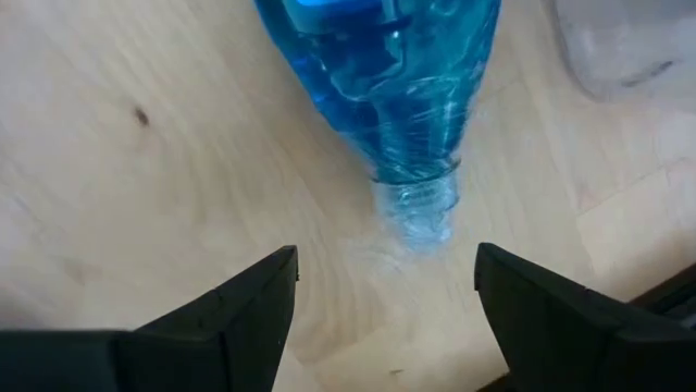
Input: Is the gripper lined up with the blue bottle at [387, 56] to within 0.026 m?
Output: No.
